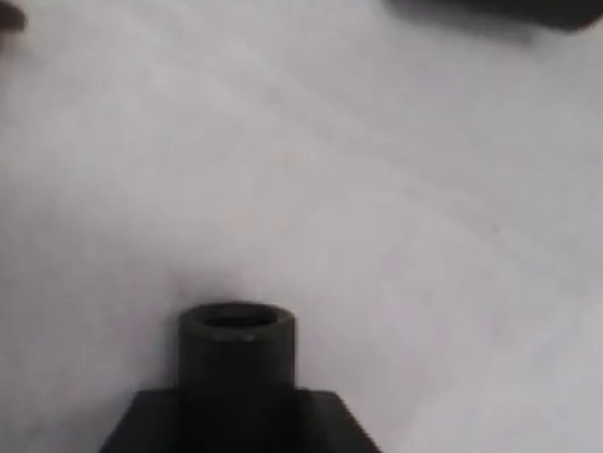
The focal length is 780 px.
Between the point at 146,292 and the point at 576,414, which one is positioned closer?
the point at 146,292

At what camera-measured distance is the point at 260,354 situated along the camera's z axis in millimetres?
103

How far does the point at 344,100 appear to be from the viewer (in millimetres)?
134

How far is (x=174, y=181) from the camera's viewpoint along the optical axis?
0.400 ft

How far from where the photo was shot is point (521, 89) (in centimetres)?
15.3

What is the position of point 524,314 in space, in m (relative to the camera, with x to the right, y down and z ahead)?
(0.046, 0.018, 0.168)

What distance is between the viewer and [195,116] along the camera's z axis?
12.1 cm

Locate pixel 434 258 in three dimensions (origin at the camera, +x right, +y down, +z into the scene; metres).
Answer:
(0.025, 0.006, 0.152)

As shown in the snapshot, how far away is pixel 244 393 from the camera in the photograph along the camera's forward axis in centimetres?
10.2

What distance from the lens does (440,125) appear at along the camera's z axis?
146 mm

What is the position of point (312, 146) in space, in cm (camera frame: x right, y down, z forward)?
(0.2, -1.4, 13.3)

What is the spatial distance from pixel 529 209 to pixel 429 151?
0.029m

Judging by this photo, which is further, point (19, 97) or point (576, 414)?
point (576, 414)

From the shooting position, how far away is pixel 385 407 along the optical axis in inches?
6.12

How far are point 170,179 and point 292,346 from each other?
0.033 meters

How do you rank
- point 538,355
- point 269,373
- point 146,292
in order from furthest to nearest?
point 538,355, point 146,292, point 269,373

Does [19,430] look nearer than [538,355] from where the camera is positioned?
Yes

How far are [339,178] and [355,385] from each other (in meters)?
0.041

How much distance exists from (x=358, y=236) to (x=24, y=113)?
0.063m

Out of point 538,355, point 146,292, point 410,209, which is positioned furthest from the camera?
point 538,355

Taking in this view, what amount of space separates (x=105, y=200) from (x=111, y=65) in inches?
0.79

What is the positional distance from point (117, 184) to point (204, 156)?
1.5cm

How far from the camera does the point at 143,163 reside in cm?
11.9
